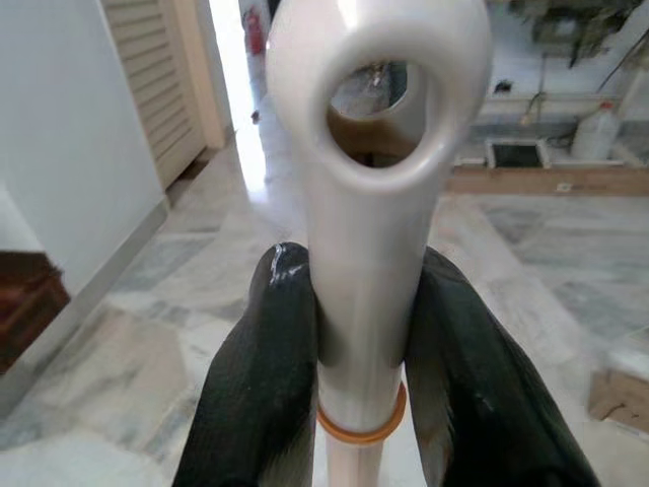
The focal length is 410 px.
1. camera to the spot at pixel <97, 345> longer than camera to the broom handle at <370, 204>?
yep
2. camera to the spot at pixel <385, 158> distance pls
6.6 cm
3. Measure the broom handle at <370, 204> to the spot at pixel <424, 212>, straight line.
1.1 cm
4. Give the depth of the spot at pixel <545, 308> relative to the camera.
107.7 cm
